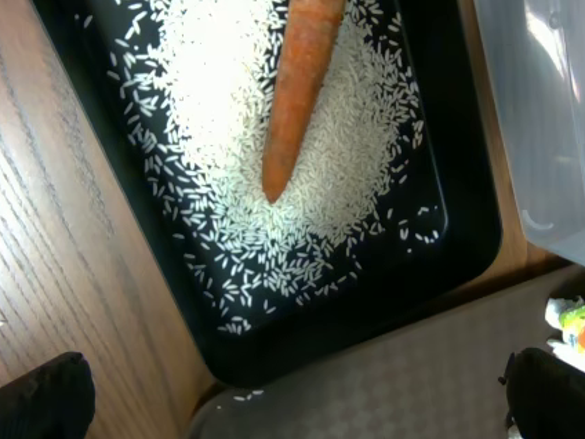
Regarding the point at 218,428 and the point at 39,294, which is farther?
the point at 218,428

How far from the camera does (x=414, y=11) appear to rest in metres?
0.25

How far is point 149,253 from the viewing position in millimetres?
252

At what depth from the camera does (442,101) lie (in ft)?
0.86

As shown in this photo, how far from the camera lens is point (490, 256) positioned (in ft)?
0.89

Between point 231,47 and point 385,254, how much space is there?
15.7cm

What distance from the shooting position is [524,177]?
0.30m

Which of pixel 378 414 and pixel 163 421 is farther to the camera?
pixel 378 414

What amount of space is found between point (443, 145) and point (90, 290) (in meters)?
0.22

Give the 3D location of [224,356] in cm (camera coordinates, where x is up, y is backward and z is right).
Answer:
(-8.3, -27.3, -4.1)

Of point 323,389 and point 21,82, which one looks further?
point 323,389

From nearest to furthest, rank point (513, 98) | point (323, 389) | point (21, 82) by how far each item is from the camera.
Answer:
point (21, 82) → point (513, 98) → point (323, 389)

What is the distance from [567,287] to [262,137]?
0.27 m

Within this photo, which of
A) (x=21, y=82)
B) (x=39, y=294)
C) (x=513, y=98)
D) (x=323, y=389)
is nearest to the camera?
(x=21, y=82)

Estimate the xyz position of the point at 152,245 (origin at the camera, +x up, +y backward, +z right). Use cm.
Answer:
(-1.4, -24.2, -7.5)

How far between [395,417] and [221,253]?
7.35 inches

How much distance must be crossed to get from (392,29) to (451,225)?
0.427ft

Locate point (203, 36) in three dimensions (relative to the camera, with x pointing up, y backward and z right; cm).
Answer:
(9.4, -22.9, -4.5)

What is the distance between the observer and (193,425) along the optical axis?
0.931 ft

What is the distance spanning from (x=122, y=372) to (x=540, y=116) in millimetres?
289

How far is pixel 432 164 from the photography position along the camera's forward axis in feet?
0.94

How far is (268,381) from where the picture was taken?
27.3 cm

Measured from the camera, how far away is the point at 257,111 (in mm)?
245
